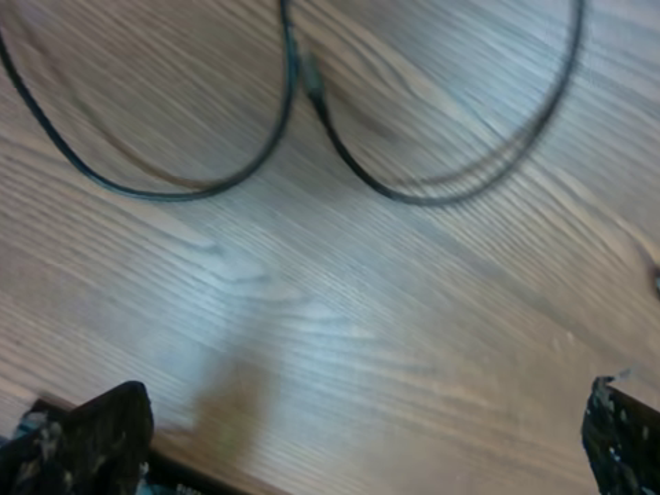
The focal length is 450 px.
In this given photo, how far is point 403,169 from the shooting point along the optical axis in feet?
0.885

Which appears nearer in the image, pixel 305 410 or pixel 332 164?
pixel 332 164

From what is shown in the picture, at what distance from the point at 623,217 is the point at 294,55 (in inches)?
8.82

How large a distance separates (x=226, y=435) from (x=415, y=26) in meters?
0.331

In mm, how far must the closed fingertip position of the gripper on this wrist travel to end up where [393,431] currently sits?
288

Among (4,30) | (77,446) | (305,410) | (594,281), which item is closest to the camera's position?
(77,446)

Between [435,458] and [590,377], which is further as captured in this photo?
[435,458]

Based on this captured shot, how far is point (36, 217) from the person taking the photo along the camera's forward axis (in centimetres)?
30.8

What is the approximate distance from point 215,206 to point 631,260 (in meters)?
0.275

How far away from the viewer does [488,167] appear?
263mm

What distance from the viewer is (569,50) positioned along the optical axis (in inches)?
9.18

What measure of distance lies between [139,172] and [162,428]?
213 mm

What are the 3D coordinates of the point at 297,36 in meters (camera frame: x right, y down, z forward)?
(-0.017, -0.116, 0.247)

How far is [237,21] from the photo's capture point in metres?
0.247

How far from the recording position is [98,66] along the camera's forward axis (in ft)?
0.866

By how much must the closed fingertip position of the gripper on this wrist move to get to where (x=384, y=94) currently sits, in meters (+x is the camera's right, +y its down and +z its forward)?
(0.024, -0.122, 0.159)

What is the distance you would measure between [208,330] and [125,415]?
0.248 m

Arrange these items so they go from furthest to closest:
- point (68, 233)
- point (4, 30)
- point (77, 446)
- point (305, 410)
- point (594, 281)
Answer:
point (305, 410), point (68, 233), point (594, 281), point (4, 30), point (77, 446)

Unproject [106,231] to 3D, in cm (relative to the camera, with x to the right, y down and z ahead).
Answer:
(-14.6, -1.0, 30.7)

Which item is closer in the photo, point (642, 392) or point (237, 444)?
point (642, 392)

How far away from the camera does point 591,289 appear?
11.36 inches

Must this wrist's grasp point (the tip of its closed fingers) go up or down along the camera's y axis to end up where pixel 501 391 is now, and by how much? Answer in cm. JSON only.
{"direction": "down", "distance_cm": 7.6}

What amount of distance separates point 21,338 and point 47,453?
338 mm

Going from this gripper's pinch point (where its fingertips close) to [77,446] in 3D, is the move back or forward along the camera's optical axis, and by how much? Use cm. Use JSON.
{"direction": "back", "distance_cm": 1.9}

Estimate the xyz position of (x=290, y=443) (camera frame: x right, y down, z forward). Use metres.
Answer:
(-0.032, 0.161, 0.370)

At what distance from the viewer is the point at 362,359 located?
33.0 cm

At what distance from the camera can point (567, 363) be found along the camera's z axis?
0.315 meters
